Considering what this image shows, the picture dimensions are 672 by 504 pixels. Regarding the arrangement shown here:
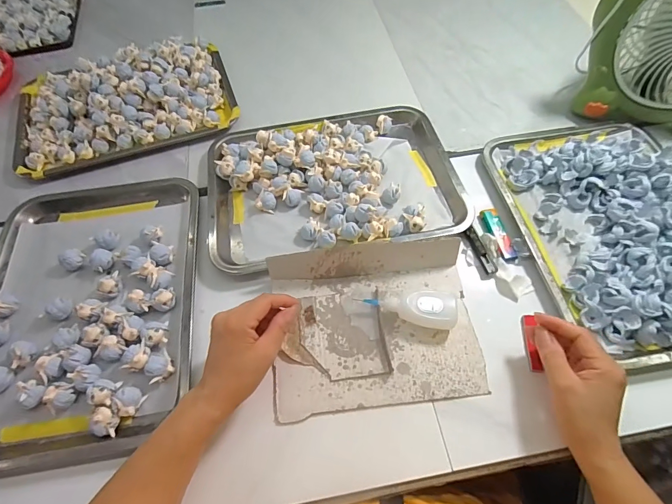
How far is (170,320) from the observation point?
44.0cm

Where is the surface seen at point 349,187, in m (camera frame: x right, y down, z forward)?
(0.019, -0.091, 0.514)

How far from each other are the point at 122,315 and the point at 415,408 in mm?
344

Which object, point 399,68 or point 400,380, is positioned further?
point 399,68

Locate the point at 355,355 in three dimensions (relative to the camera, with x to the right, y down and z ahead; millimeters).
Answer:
(22, 116, 409)

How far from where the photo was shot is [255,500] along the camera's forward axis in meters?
0.350

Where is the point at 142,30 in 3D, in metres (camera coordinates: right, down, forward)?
(-0.450, -0.515, 0.845)

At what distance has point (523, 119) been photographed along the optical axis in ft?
1.993

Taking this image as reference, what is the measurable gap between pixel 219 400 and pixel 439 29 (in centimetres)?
80.6

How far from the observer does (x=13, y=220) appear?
0.507 meters

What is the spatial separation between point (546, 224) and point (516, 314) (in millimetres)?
142

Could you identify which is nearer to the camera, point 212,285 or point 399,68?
point 212,285

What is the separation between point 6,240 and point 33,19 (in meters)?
0.571

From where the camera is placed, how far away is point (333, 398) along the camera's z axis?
387 mm

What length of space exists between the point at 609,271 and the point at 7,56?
43.22 inches

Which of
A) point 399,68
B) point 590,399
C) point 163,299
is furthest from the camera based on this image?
point 399,68

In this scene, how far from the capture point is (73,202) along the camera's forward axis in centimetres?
53.5

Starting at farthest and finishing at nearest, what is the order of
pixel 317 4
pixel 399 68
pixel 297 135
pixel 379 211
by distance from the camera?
pixel 317 4, pixel 399 68, pixel 297 135, pixel 379 211

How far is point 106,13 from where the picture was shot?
0.843m

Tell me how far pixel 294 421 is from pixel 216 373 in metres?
0.103

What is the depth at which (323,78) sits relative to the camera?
690 millimetres

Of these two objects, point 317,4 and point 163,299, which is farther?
point 317,4

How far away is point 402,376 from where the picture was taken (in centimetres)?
39.8
